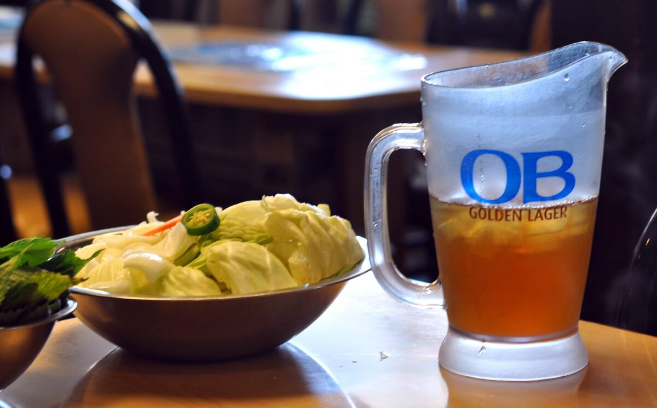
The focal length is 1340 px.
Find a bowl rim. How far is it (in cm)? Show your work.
Position in the image: (299, 289)
Endpoints: (55, 252), (368, 270)
Apparent size = √((368 − 55)² + (270 − 252)²) = 314 px
Actual size ≈ 22.5 cm
Distance = focal length × actual size / apparent size = 1340 × 22.5 / 314 = 96.0 cm
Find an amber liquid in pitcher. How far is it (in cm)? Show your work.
Position in the image: (513, 267)
Endpoints: (438, 264), (587, 269)
Apparent size = √((587 − 438)² + (269 − 264)²) = 149 px
Actual size ≈ 9.8 cm
Distance = focal length × actual size / apparent size = 1340 × 9.8 / 149 = 88.1 cm
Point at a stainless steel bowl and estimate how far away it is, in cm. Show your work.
Position in the image: (206, 316)
Endpoints: (79, 319), (368, 269)
Apparent size = √((368 − 79)² + (319 − 269)²) = 293 px
Actual size ≈ 20.0 cm
Distance = focal length × actual size / apparent size = 1340 × 20.0 / 293 = 91.5 cm
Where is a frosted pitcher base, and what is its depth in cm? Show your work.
Position in the image: (513, 357)
Endpoints: (438, 356), (588, 359)
Apparent size = √((588 − 438)² + (359 − 356)²) = 150 px
Actual size ≈ 10.0 cm
Distance = focal length × actual size / apparent size = 1340 × 10.0 / 150 = 89.3 cm
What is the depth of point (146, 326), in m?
0.910
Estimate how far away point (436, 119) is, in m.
0.895
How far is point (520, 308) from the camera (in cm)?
88.9
